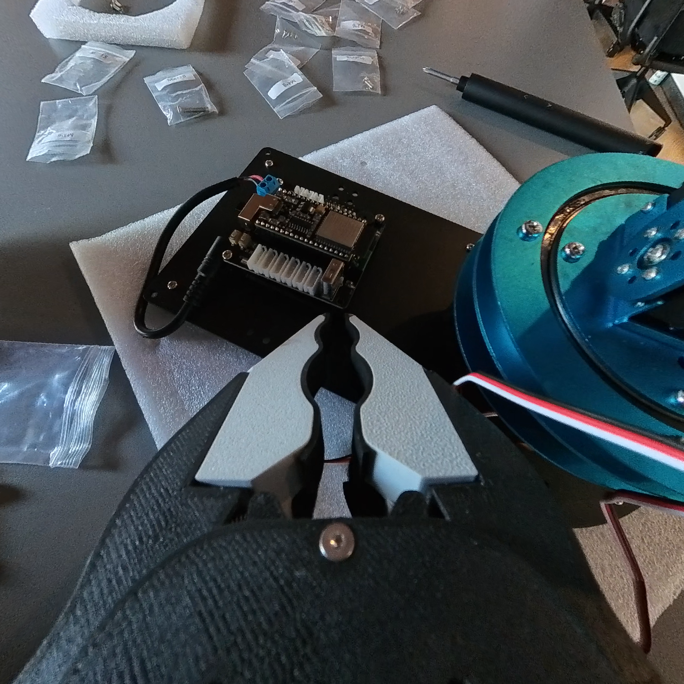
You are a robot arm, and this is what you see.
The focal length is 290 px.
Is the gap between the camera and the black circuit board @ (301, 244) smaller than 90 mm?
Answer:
no
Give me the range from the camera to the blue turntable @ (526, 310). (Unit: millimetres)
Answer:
roughly 85 mm
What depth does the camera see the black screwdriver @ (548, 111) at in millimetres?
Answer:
roughly 224 mm
